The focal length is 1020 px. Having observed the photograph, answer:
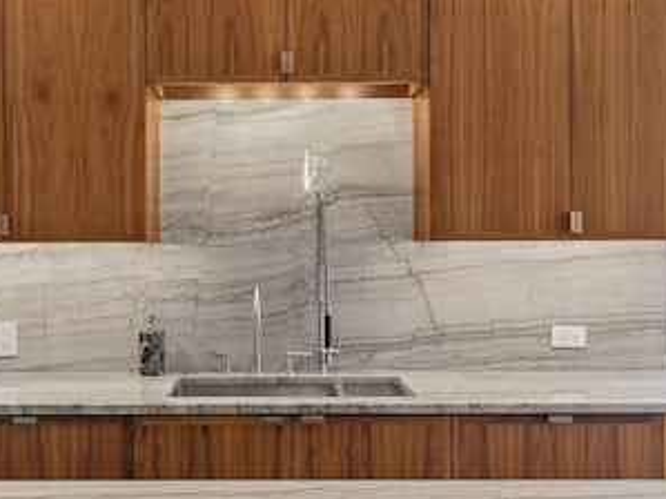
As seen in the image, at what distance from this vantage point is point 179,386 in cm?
327

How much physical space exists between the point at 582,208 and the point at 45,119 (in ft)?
5.51

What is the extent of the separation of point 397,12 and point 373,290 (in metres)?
0.96

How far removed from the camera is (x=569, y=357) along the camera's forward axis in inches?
141

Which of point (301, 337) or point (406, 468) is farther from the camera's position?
point (301, 337)

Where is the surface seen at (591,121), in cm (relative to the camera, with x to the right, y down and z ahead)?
(79, -39, 318)

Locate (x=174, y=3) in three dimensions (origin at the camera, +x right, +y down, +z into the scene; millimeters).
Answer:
(-488, -758, 3112)

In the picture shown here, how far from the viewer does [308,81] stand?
10.3 feet

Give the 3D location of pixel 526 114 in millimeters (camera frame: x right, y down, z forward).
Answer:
(592, -415, 3175)

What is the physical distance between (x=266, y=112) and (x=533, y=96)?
923 millimetres

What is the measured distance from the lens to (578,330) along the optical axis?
357cm

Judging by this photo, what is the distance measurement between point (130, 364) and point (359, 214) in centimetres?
95

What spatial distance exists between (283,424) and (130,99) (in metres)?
1.10

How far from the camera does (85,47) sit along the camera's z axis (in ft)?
10.2

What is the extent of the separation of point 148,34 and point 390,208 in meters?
1.03

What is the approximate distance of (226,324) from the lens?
3533 mm

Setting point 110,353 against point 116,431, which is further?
point 110,353

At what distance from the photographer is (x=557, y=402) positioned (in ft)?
9.47

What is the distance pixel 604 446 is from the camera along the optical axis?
290cm

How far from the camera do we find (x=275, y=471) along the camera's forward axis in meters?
2.85

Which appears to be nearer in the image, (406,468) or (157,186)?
(406,468)
